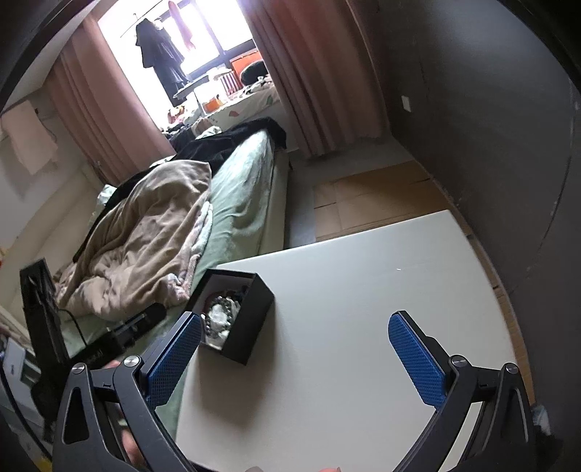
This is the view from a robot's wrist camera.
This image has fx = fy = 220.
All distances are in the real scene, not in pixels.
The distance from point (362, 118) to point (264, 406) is 161.2 cm.
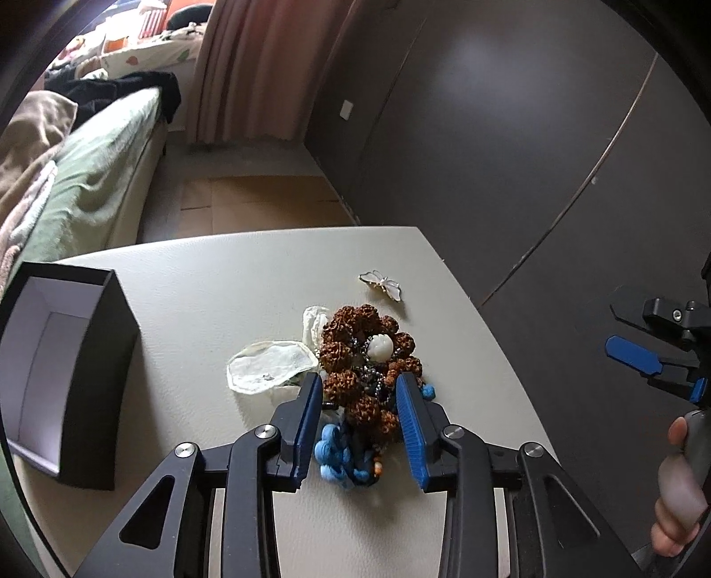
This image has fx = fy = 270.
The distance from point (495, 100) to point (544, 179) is 24.4 cm.
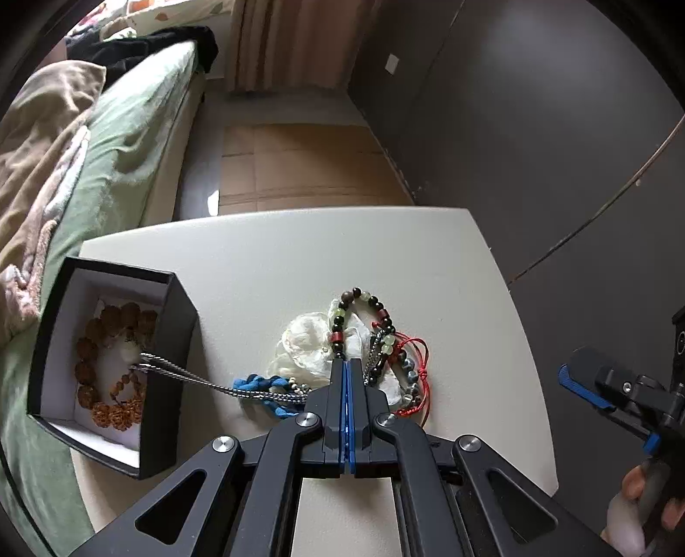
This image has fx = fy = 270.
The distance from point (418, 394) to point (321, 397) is 10.7 cm.
